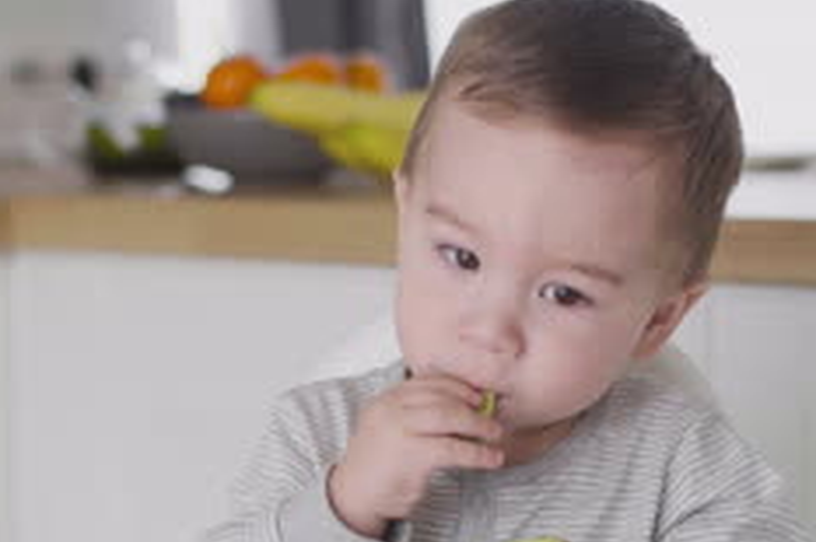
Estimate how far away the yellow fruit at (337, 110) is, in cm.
221.7
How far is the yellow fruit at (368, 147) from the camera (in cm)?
220.9
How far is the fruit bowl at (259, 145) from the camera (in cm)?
226.2
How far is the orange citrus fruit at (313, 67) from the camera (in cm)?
232.8
